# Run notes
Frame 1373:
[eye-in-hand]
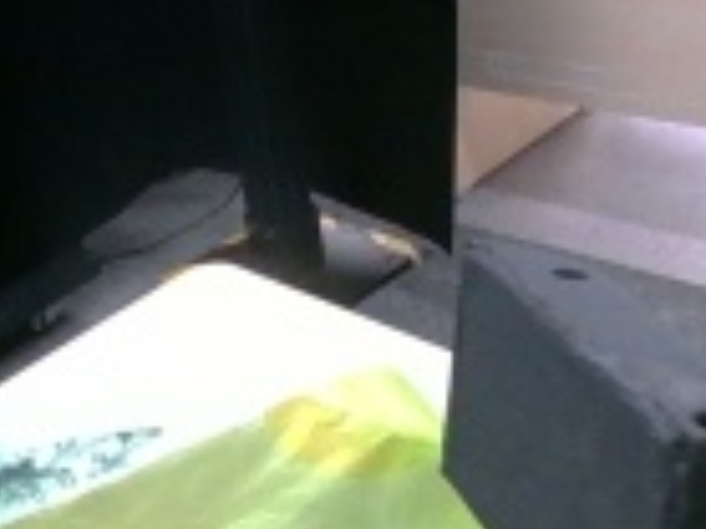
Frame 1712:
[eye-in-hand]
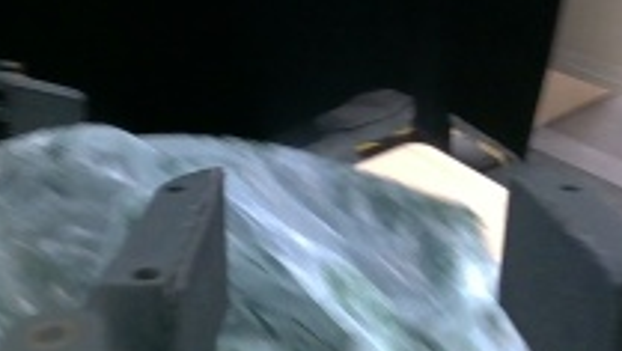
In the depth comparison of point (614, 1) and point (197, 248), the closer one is point (197, 248).
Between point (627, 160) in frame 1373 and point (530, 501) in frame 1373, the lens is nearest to point (530, 501) in frame 1373.
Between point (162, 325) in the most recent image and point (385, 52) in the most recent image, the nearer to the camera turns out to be point (162, 325) in the most recent image.
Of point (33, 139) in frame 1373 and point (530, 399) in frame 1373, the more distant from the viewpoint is point (33, 139) in frame 1373.
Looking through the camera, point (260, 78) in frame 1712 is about 166.6 centimetres away.
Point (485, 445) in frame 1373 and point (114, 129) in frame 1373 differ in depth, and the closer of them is point (485, 445) in frame 1373.
